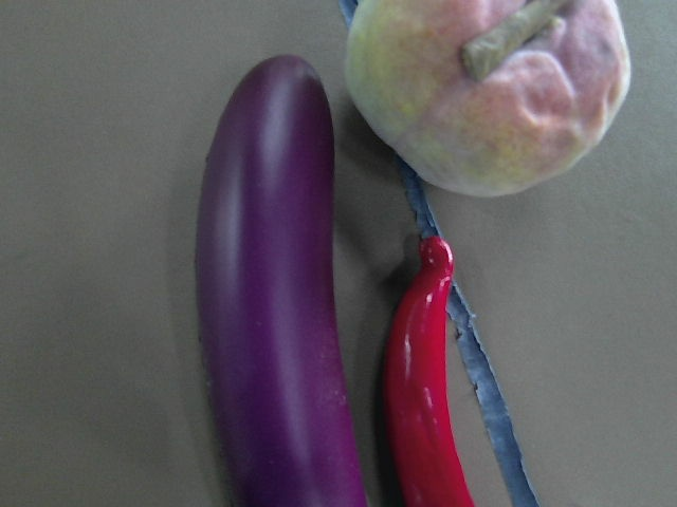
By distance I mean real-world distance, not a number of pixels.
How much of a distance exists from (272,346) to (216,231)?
37mm

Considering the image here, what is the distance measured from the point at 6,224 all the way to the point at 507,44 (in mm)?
168

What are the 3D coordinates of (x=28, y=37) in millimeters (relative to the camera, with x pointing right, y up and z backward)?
(-110, 78, -173)

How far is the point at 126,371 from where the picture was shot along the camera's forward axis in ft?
0.560

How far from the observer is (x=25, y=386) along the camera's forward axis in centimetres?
16.7

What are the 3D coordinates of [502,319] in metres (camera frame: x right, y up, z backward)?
(0.061, -0.024, -0.184)

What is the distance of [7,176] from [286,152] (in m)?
0.103

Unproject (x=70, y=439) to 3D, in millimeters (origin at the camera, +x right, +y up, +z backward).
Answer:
(-92, -63, -168)

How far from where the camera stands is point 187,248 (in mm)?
175

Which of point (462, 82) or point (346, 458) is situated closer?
point (462, 82)

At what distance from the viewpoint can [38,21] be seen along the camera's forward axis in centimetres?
17.4

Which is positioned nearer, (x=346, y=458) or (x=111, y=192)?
(x=346, y=458)

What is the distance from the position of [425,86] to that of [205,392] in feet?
0.406

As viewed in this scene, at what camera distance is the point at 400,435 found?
15.9 cm

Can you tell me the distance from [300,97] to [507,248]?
0.095 metres

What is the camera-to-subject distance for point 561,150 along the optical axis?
0.417 feet

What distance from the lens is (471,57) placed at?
0.115 meters

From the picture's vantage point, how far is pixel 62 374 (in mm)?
169

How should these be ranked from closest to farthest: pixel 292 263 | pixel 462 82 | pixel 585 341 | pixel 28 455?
1. pixel 462 82
2. pixel 292 263
3. pixel 28 455
4. pixel 585 341

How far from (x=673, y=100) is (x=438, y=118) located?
0.423 feet

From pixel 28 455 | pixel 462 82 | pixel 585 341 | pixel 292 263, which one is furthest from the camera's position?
pixel 585 341

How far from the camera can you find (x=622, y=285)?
189mm

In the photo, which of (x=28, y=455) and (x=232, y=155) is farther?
(x=28, y=455)
